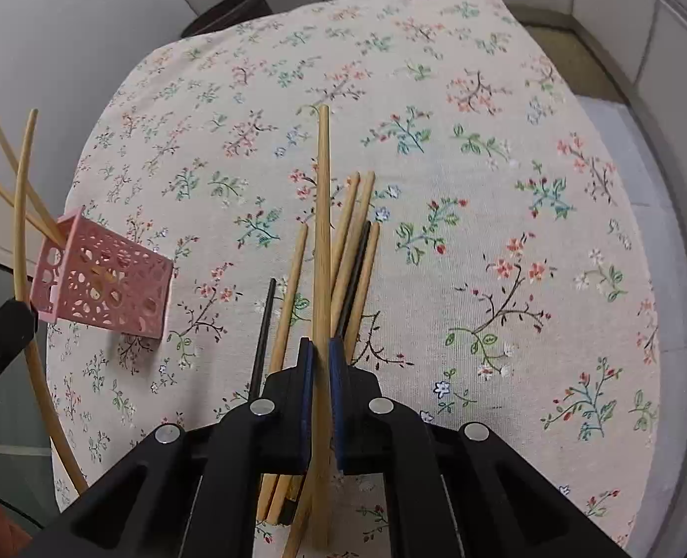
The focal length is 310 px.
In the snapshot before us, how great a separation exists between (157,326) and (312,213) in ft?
0.498

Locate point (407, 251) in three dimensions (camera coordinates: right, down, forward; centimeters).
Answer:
(3.8, -1.6, 17.7)

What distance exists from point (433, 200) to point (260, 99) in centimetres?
20.1

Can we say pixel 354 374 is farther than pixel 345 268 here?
No

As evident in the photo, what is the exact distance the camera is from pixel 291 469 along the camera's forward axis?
0.066 metres

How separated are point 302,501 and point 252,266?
0.157 m

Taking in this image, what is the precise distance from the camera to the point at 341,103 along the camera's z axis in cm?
22.5

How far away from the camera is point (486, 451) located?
0.062 meters

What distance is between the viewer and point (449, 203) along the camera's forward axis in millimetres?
178

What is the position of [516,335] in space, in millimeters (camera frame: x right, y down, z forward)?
(94, 30, 144)

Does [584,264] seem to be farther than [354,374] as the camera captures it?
Yes

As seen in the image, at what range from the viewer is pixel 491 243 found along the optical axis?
6.41 inches

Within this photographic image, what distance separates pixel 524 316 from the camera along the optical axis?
146 millimetres

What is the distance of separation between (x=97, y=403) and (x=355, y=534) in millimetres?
267

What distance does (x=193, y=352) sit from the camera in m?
0.199

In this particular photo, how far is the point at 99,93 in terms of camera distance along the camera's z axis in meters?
0.411

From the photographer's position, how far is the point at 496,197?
0.554 ft

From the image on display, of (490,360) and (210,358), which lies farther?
(210,358)

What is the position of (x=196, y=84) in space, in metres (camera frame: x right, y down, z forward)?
(-0.190, -0.257, 0.307)

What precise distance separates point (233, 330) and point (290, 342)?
4.5 cm

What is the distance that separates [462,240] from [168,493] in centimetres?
17.8

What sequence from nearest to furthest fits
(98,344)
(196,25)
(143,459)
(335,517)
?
(143,459), (335,517), (98,344), (196,25)

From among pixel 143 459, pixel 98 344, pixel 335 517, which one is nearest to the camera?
pixel 143 459
